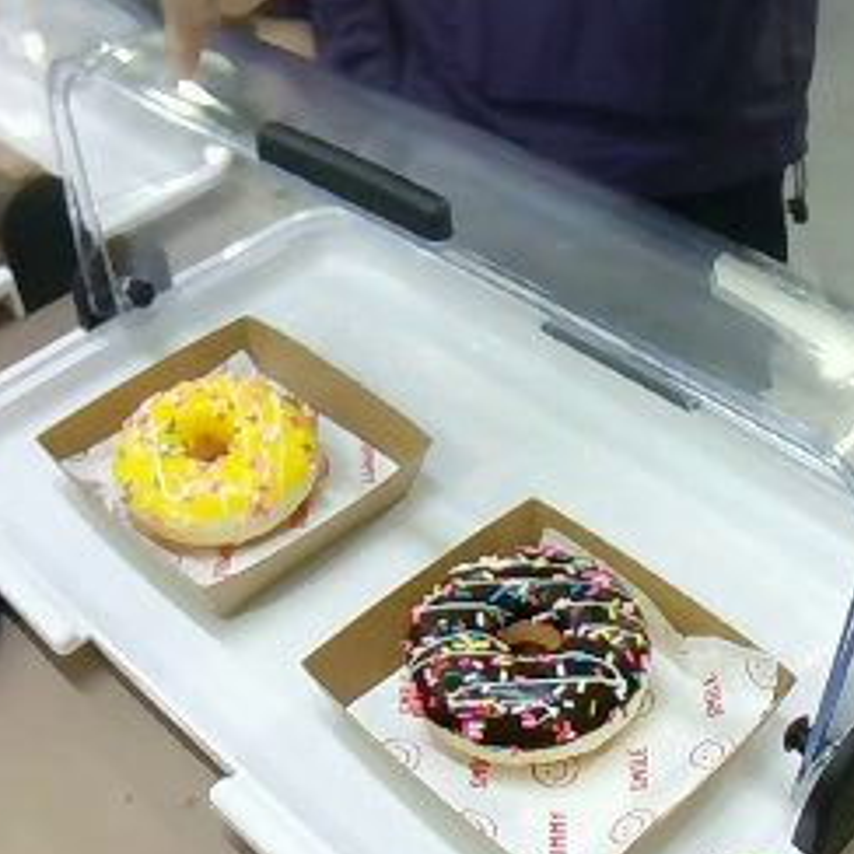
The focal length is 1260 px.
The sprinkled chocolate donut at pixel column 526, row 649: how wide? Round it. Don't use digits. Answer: Nine centimetres
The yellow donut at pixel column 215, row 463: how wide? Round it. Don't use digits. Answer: Nine centimetres
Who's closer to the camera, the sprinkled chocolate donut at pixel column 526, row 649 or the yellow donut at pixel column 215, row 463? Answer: The sprinkled chocolate donut
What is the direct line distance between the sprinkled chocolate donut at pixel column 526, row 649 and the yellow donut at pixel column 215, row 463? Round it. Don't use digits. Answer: Seventeen centimetres
